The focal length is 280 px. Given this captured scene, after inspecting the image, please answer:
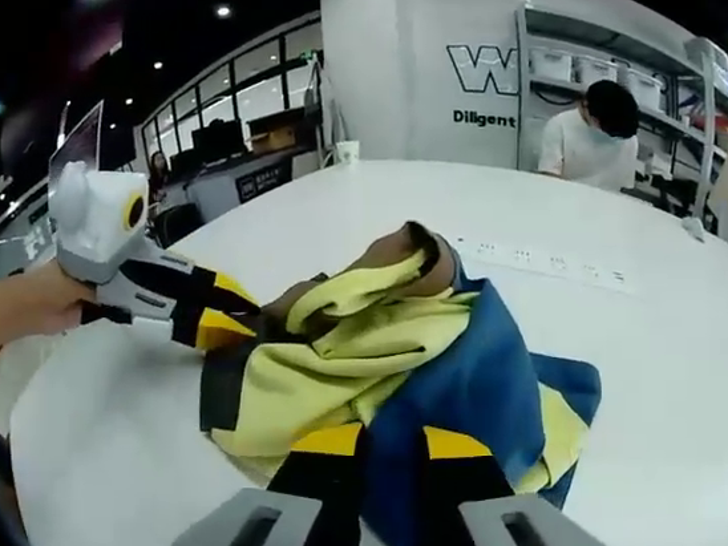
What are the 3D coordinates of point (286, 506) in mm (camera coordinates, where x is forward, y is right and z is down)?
(48, -20, 55)

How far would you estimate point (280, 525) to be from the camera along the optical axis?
0.041m

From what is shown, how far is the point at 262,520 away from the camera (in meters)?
0.044

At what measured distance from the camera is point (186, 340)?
9.29 inches

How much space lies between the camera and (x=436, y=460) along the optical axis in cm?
7.1

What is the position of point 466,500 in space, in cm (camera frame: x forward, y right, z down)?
(5.0, 2.5, 5.7)

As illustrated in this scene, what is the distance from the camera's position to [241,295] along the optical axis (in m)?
0.286

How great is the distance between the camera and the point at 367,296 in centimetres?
15.9

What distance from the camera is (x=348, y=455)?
0.076m

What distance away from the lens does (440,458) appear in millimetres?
72

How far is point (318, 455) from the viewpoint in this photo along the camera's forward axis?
7.5 centimetres
